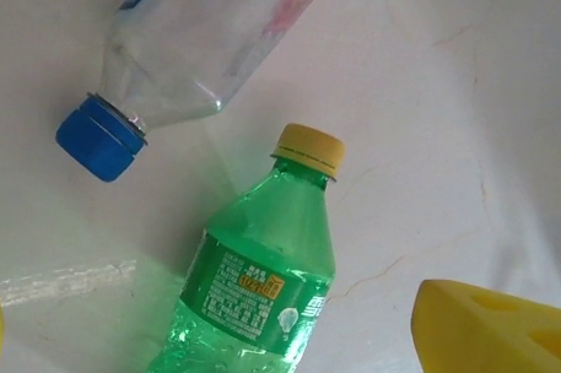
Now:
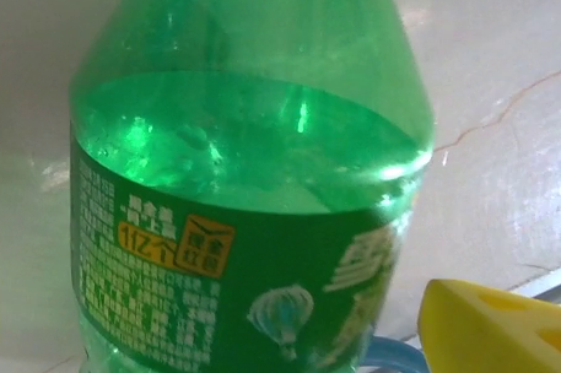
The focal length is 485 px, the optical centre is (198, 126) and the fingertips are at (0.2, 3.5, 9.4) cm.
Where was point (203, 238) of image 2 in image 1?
[273, 283]
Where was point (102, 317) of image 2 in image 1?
[216, 316]
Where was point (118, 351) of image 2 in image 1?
[221, 332]
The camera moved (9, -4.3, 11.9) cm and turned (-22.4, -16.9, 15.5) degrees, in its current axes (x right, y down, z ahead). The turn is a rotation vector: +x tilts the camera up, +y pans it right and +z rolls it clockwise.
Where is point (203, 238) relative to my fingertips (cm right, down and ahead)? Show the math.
Same point in image 1: (273, 283)
Lens distortion: small
Without the rotation = (273, 283) rotated by (22.4, 16.9, -15.5) degrees = (442, 47)
Parallax in x = 442 - 203 = 239 px
Pixels from centre = 442 - 198 = 244 px
Depth = (focal length * move right - pixels from centre * move ahead) / parallax = (485 * 9 - 244 * 11.9) / 239 = (4365 - 2903.6) / 239 = 1461.4 / 239 = 6.1 cm
Right of the camera = (x - centre x) * depth / focal length = (203 - 198) * 6.1 / 485 = 0.1 cm
Down from the camera = (y - centre y) * depth / focal length = (238 - 126) * 6.1 / 485 = 1.4 cm
Offset = (right, down, depth) - fingertips = (0.1, 1.4, 6.1) - (0.2, 3.5, 9.4) = (-0.1, -2.1, -3.3) cm
If I closed now, would that point be between the fingertips? no
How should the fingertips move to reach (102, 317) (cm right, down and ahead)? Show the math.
Same point in image 1: (216, 316)
Lens distortion: small
Without the rotation = (216, 316) rotated by (22.4, 16.9, -15.5) degrees = (385, 93)
Parallax in x = 385 - 102 = 283 px
Pixels from centre = 385 - 198 = 187 px
Depth = (focal length * move right - pixels from centre * move ahead) / parallax = (485 * 9 - 187 * 11.9) / 283 = (4365 - 2225.3) / 283 = 2139.7 / 283 = 7.6 cm
Right of the camera = (x - centre x) * depth / focal length = (102 - 198) * 7.6 / 485 = -1.5 cm
Down from the camera = (y - centre y) * depth / focal length = (317 - 126) * 7.6 / 485 = 3.0 cm
Offset = (right, down, depth) - fingertips = (-1.5, 3.0, 7.6) - (0.2, 3.5, 9.4) = (-1.7, -0.5, -1.8) cm
If I closed now, would that point be between the fingertips? maybe
